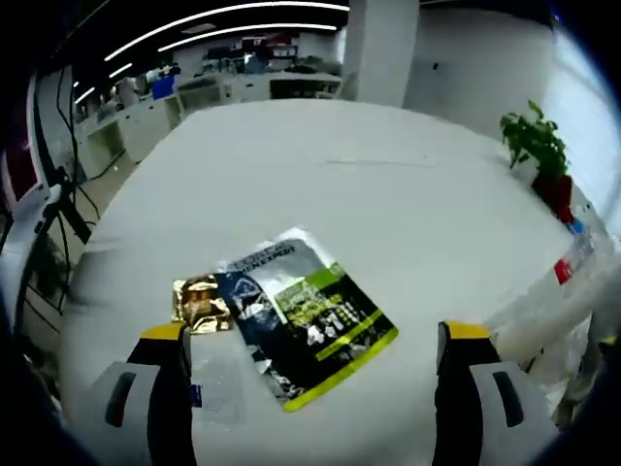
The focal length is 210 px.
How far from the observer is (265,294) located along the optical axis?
0.594ft

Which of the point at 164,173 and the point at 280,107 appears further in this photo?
the point at 280,107

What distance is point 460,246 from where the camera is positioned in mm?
239

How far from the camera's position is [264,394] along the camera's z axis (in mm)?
122

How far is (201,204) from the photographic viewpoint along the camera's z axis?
267 millimetres

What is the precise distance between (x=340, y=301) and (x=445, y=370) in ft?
0.411

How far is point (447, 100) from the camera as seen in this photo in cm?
198.3

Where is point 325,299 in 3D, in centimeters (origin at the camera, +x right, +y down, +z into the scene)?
(1.0, 6.1, 18.2)

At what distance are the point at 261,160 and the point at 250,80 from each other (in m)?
1.938

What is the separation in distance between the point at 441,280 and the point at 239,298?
0.715 ft

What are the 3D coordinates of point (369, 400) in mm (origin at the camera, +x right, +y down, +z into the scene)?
(44, 136, 121)

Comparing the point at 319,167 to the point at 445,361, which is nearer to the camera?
the point at 445,361

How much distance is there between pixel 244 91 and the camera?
64.44 inches

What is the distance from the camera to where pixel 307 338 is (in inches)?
6.14

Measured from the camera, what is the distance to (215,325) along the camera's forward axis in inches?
6.18

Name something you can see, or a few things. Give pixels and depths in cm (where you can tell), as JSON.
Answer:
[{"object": "gold sachet", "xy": [199, 299], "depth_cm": 17.1}, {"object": "potted plant", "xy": [536, 146]}, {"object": "dark-and-green sachet", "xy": [306, 320], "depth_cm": 16.7}, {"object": "small clear packet", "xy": [215, 383]}, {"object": "bottles", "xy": [563, 311]}]

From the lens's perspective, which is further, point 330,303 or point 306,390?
point 330,303

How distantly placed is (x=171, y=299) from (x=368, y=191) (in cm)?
29.8
